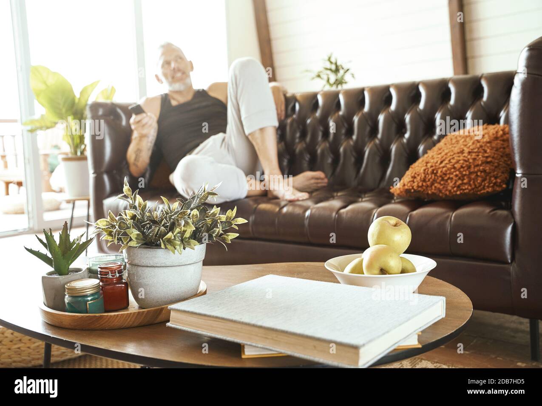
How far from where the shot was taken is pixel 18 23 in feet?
12.9

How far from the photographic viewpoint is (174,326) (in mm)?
794

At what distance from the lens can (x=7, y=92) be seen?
3.95 m

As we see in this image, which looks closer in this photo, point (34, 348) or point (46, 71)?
point (34, 348)

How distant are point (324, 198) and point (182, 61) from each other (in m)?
1.17

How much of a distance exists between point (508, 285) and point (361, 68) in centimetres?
369

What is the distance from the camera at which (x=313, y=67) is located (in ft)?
17.2

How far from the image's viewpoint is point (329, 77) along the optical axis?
4.53 meters

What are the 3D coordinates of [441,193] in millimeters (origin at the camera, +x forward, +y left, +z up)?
(1850, -619, 36)

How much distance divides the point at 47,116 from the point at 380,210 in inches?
108

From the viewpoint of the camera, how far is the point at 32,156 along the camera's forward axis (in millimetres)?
4026

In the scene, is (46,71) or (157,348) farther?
(46,71)

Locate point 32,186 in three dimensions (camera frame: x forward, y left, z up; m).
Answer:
(4.06, 1.90, 0.13)

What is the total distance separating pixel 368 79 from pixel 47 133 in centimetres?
296

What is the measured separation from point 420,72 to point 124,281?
421cm

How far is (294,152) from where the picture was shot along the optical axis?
272cm

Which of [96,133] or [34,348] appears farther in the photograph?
[96,133]

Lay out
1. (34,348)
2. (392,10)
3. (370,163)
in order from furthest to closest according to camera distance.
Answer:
(392,10) > (370,163) > (34,348)

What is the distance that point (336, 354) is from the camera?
63cm

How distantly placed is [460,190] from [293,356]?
1291 millimetres

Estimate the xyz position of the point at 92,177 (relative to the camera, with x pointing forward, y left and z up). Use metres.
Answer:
(2.70, 0.95, 0.14)

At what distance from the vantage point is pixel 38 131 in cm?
412

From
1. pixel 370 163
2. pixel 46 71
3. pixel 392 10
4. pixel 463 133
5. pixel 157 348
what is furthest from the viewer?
pixel 392 10
